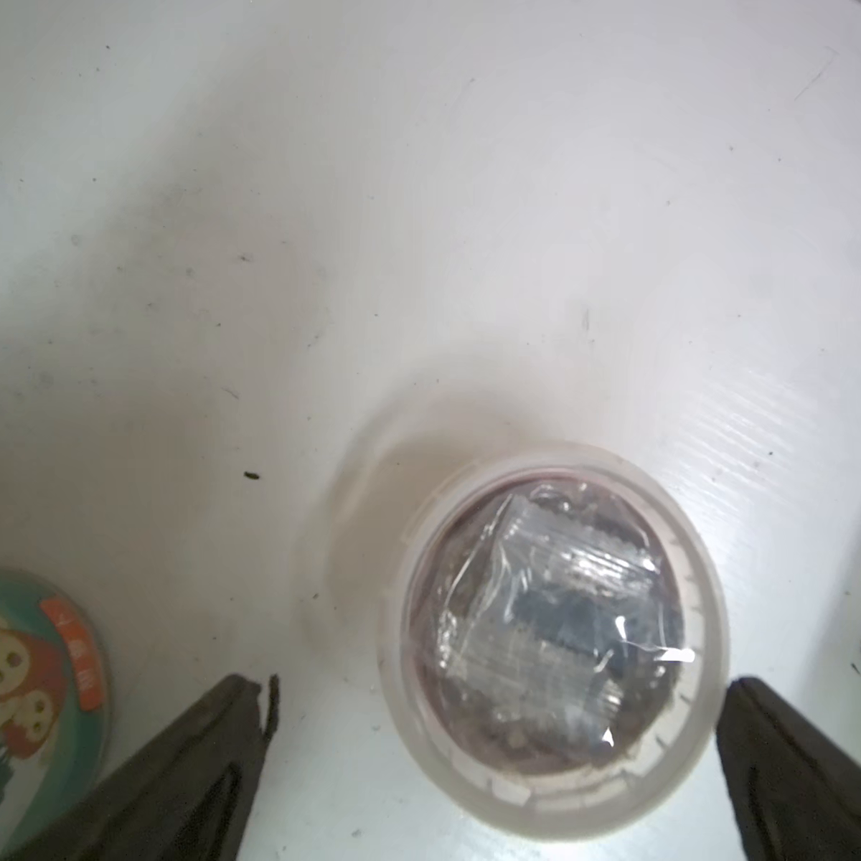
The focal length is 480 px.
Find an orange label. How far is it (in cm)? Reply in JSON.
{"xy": [58, 611], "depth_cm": 13.4}
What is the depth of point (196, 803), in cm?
7.8
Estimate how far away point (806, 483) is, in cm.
16.4
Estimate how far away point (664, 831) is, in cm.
14.6
